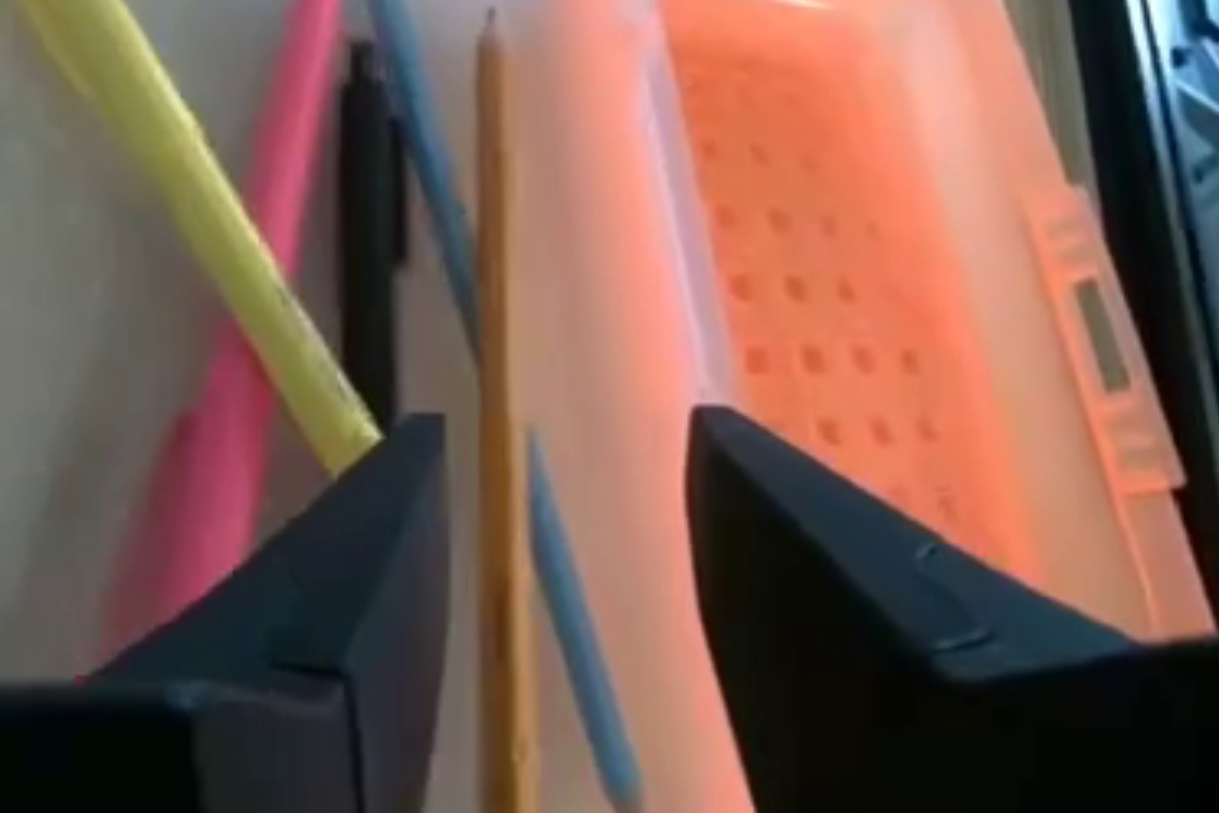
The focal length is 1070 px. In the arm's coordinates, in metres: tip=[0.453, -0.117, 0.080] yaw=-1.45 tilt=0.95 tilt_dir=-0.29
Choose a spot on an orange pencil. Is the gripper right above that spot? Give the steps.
Orange pencil: pixel (503, 480)
Going straight down, the gripper lands at: (298, 580)
Offset right in the picture ≈ 0.033 m
Offset up in the picture ≈ 0.019 m
Picture right, in the arm's axes = (cos(yaw), sin(yaw)) = (cos(-1.45), sin(-1.45)) = (0.121, -0.993)
Picture up, in the arm's axes = (-sin(yaw), cos(yaw)) = (0.993, 0.121)
Move = offset right × picture right + offset up × picture up = 0.033 × (0.121, -0.993) + 0.019 × (0.993, 0.121) = (0.023, -0.030) m
New position = tip + move = (0.453, -0.117) + (0.023, -0.030) = (0.476, -0.147) m
Length of the move = √(0.023² + (-0.030)²) = 0.038 m
Lined up (within 0.02 m)? 0.038 ≥ 0.02, so no
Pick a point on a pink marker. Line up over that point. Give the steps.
Pink marker: pixel (191, 542)
Going straight down, the gripper lands at: (298, 580)
Offset right in the picture ≈ -0.020 m
Offset up in the picture ≈ 0.001 m
Picture right, in the arm's axes = (cos(yaw), sin(yaw)) = (cos(-1.45), sin(-1.45)) = (0.121, -0.993)
Picture up, in the arm's axes = (-sin(yaw), cos(yaw)) = (0.993, 0.121)
Move = offset right × picture right + offset up × picture up = -0.020 × (0.121, -0.993) + 0.001 × (0.993, 0.121) = (-0.001, 0.020) m
New position = tip + move = (0.453, -0.117) + (-0.001, 0.020) = (0.452, -0.097) m
Length of the move = √((-0.001)² + 0.020²) = 0.02002 m
Lined up already (within 0.02 m)? 0.02002 ≥ 0.02, so no
